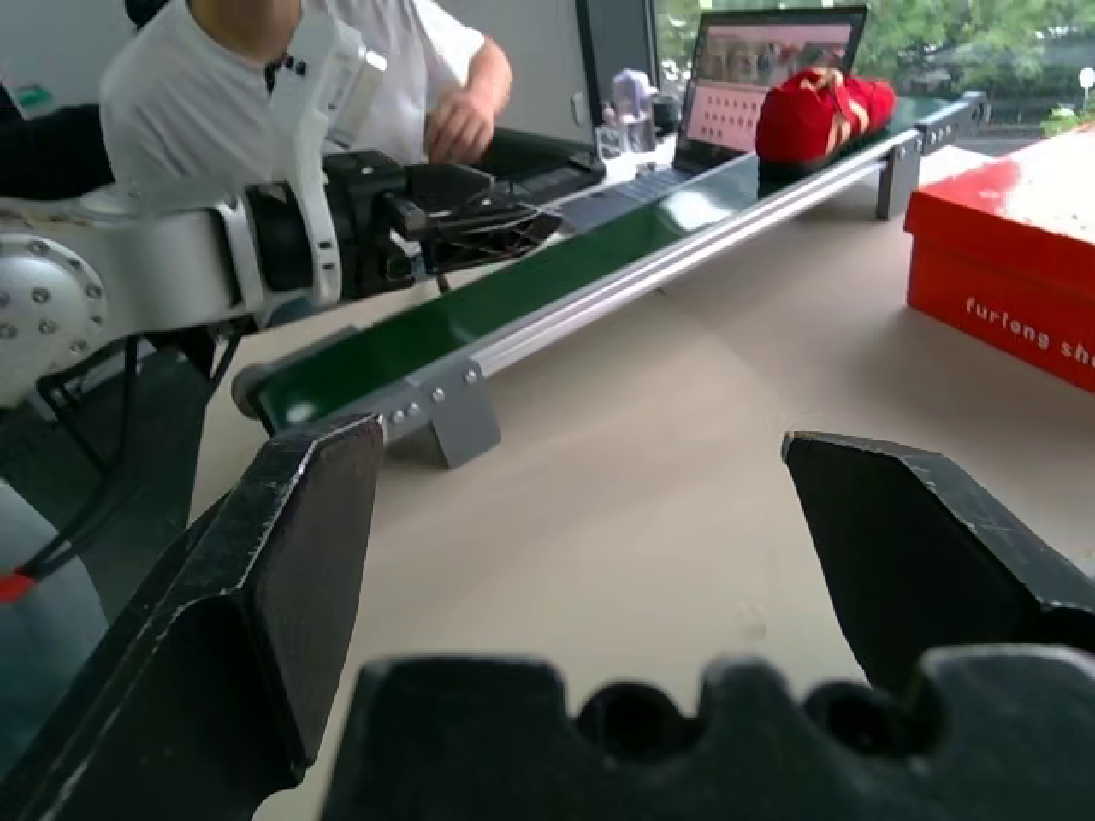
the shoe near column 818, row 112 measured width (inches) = 2.7
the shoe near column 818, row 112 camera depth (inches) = 19.8
